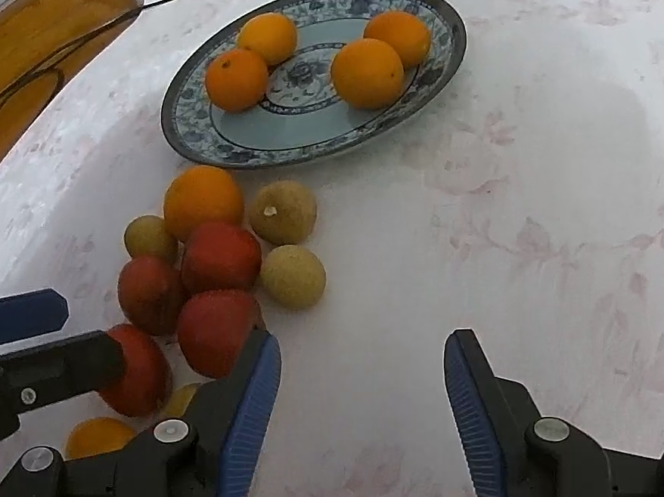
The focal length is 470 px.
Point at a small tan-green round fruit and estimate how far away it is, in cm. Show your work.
Pixel: (294, 276)
Endpoints: (268, 254), (319, 298)
Size in the image = √((319 - 268)² + (298 - 254)²) = 67 px
Actual size ≈ 2.4 cm
Depth = focal length · actual size / size in the image = 470 · 2.4 / 67 = 16.8 cm
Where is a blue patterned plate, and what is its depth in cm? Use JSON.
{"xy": [302, 122], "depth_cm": 23.2}
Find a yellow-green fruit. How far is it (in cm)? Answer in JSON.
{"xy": [147, 235], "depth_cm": 18.5}
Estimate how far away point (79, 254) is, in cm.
22.0
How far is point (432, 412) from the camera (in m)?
0.140
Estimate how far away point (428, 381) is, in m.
0.147
